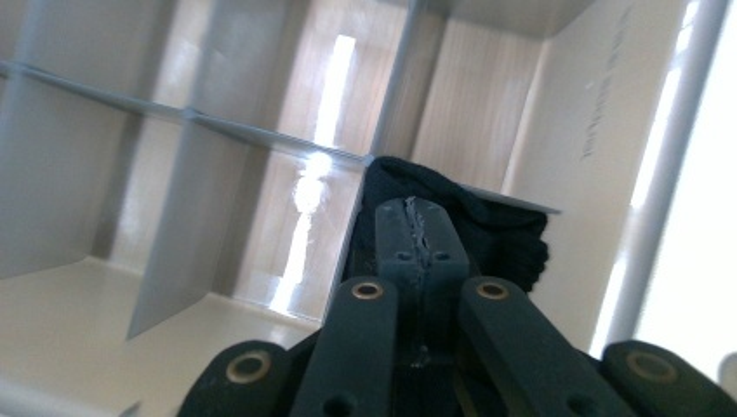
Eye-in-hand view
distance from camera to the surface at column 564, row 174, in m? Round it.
About 0.12 m.
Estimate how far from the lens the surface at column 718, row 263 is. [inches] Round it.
About 6 in.
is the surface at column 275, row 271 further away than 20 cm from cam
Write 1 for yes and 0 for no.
0
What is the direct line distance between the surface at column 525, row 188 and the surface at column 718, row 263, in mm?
About 94 mm.
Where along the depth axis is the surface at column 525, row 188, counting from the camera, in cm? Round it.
About 14 cm.
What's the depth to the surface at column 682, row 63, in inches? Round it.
About 3 in.
